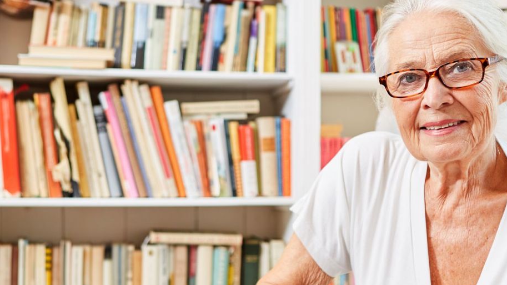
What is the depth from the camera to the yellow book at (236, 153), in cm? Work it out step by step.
Edges: (232, 120), (237, 196)
Actual size across the view ~ 23.0 cm
Size in the image = sqrt((237 - 232)**2 + (196 - 120)**2) = 76 px
Focal length ~ 620 px
Distance = focal length * actual size / size in the image = 620 * 23.0 / 76 = 187.6 cm
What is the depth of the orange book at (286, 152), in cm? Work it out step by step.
Edges: (285, 117), (286, 197)
Actual size across the view ~ 24.1 cm
Size in the image = sqrt((286 - 285)**2 + (197 - 117)**2) = 80 px
Distance = focal length * actual size / size in the image = 620 * 24.1 / 80 = 186.8 cm
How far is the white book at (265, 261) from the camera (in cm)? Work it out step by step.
Edges: (264, 241), (262, 277)
Actual size across the view ~ 11.3 cm
Size in the image = sqrt((264 - 262)**2 + (277 - 241)**2) = 36 px
Distance = focal length * actual size / size in the image = 620 * 11.3 / 36 = 194.6 cm
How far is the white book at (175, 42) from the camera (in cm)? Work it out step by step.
Edges: (176, 6), (173, 70)
Actual size across the view ~ 18.9 cm
Size in the image = sqrt((176 - 173)**2 + (70 - 6)**2) = 64 px
Distance = focal length * actual size / size in the image = 620 * 18.9 / 64 = 183.1 cm
